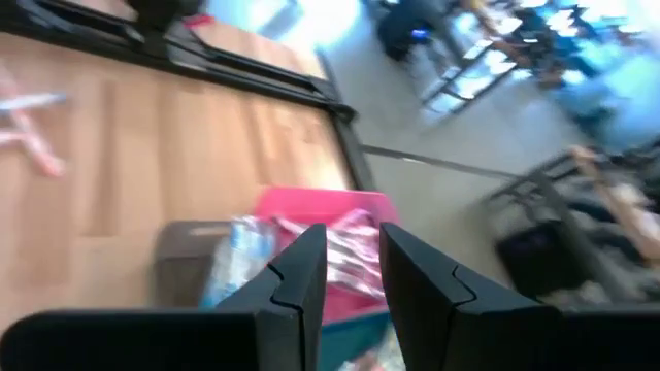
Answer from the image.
The pink tray located at [308, 206], relative to the gripper: left side or right side? Return JSON. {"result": "left"}
Given the gripper's current pointing direction, how far ahead of the fingertips is the pink tray located at [308, 206] in m? Return JSON. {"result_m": 0.378}
